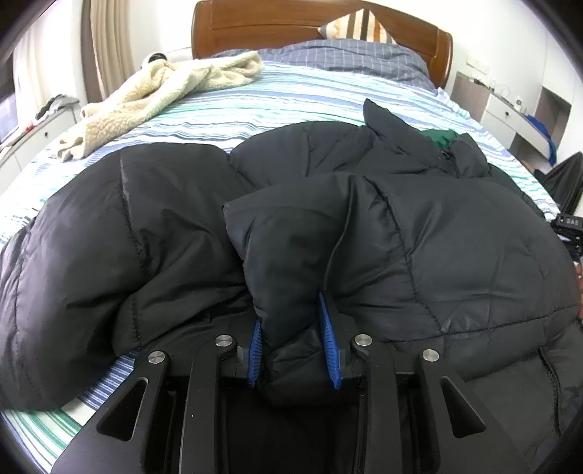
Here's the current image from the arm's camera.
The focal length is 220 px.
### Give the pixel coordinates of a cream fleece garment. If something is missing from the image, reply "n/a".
[164, 91]

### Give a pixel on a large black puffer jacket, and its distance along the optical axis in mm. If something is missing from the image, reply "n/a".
[418, 234], 124 millimetres

